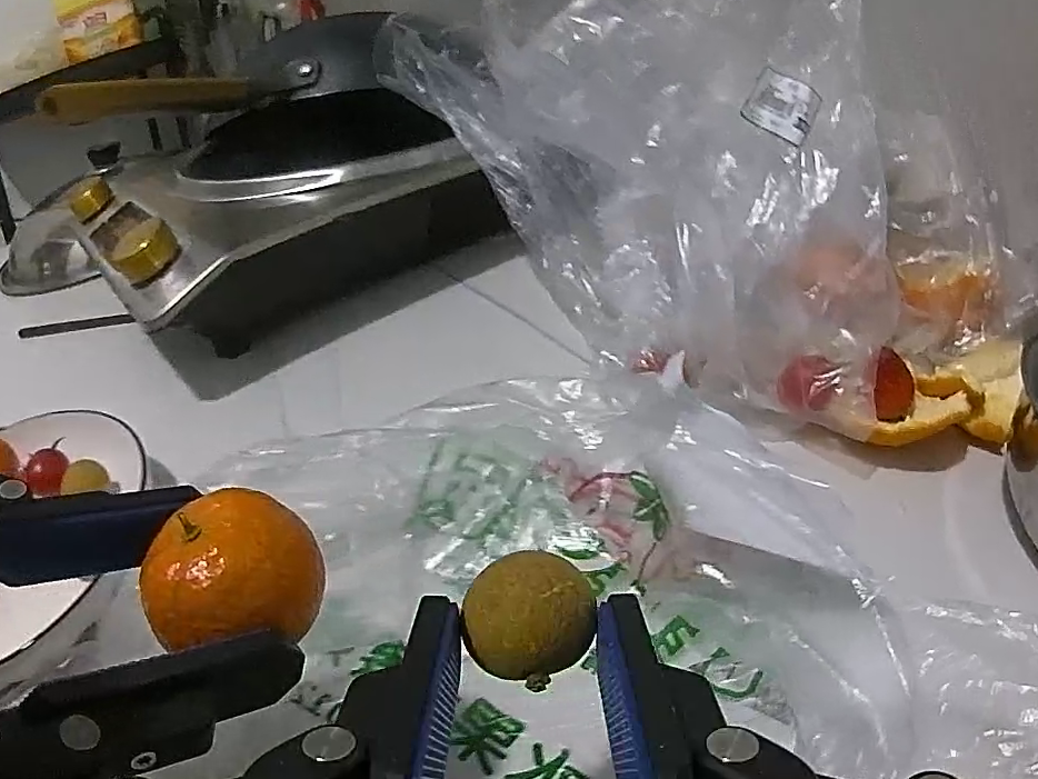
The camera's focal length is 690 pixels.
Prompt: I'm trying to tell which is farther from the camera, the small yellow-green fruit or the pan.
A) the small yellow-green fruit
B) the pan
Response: B

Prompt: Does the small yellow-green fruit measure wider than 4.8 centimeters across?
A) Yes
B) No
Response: B

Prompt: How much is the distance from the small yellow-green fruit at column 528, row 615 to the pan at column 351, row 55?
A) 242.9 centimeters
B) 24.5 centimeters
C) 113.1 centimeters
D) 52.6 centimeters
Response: D

